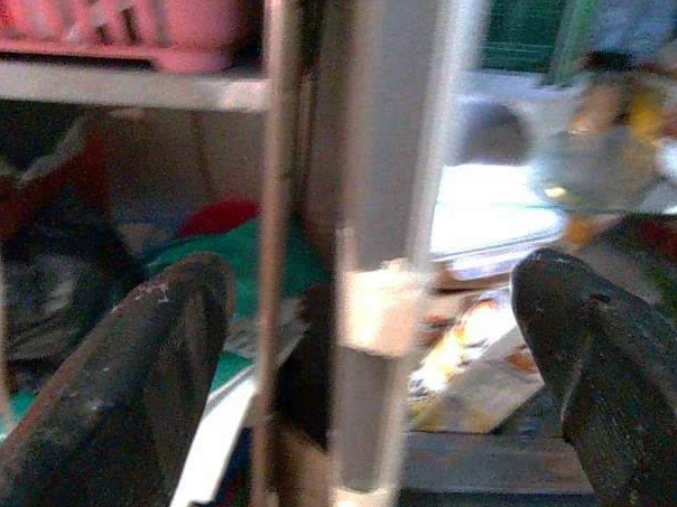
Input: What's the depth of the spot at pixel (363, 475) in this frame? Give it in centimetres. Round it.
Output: Its depth is about 26 cm.
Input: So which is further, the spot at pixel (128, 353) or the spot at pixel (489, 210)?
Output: Probably the spot at pixel (489, 210).
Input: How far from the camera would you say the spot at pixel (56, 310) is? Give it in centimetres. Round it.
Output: Its depth is about 44 cm.
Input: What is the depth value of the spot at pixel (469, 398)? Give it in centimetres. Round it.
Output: Around 43 cm.
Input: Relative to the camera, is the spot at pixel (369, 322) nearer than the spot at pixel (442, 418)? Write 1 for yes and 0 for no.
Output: 1
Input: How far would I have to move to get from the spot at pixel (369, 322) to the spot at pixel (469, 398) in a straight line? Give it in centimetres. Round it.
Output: Roughly 28 cm in a straight line.
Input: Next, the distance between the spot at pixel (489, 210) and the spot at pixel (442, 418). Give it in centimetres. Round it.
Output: Roughly 21 cm.
